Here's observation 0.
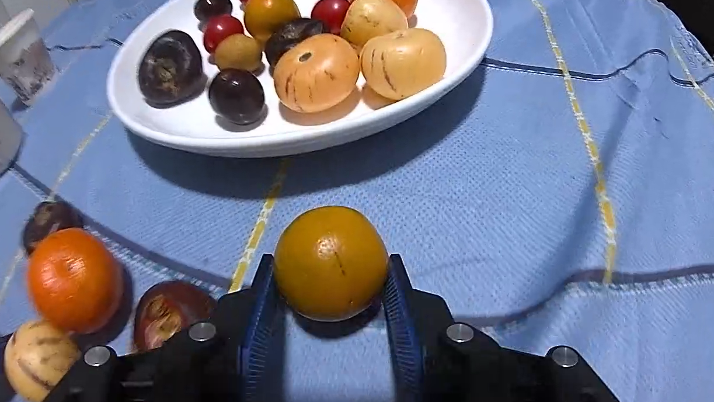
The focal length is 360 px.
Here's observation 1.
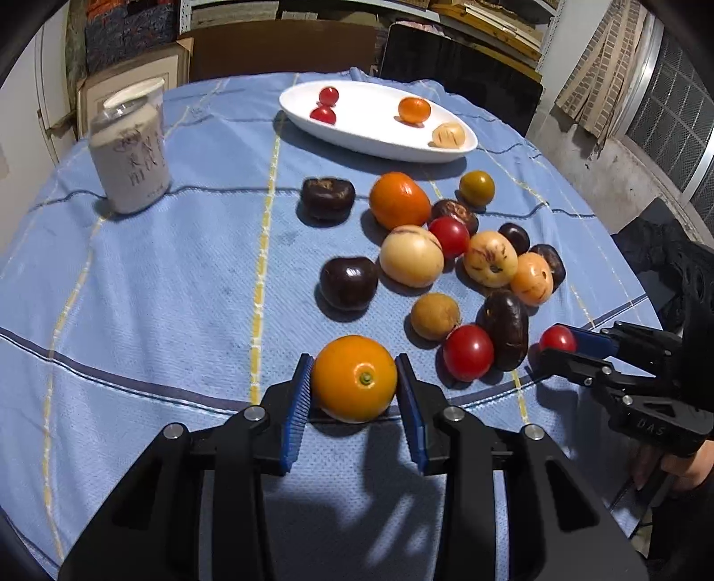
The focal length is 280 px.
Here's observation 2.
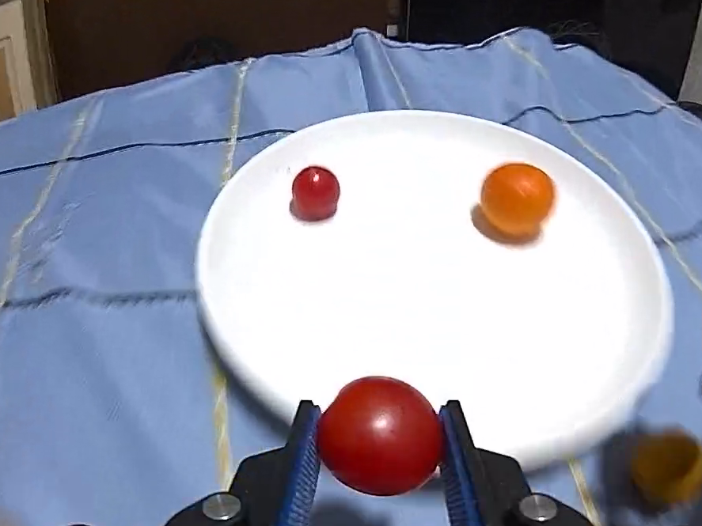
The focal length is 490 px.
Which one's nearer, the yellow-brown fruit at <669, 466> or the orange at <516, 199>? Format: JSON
{"result": "yellow-brown fruit"}

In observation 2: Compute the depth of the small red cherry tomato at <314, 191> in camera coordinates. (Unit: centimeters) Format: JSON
{"result_cm": 27.7}

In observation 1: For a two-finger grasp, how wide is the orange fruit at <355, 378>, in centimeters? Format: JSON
{"result_cm": 3.4}

